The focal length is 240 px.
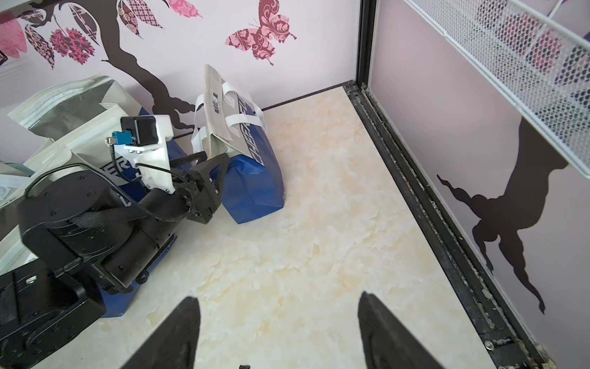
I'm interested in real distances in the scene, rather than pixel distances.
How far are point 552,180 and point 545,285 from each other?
0.153 m

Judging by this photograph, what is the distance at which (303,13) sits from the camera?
0.592 metres

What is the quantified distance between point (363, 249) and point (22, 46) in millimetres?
877

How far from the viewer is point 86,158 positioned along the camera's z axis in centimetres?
43.1

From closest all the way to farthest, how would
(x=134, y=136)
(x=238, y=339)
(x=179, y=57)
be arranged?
1. (x=134, y=136)
2. (x=238, y=339)
3. (x=179, y=57)

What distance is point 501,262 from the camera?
0.440m

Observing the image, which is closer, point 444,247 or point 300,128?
point 444,247

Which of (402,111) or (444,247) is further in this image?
(402,111)

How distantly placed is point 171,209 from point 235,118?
194 mm

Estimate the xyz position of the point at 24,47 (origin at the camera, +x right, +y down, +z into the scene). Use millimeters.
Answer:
(-637, -300, 495)

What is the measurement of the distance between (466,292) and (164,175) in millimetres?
516

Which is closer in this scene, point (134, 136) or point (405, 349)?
point (405, 349)

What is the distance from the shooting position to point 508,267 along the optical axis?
0.425 meters

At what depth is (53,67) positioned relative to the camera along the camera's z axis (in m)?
0.540

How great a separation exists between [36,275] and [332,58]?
0.747 meters

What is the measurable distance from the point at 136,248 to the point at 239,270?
10.60 inches

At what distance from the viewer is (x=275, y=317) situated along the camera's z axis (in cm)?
44.3

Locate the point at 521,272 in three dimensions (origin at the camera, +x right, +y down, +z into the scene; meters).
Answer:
(0.354, 0.127, 0.404)

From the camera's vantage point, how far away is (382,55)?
63.4 centimetres

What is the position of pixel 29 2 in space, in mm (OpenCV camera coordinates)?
(-560, -357, 441)

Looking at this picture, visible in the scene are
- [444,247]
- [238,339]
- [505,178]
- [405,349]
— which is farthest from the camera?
[444,247]

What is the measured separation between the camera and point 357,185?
1.828ft

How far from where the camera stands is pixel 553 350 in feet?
1.275
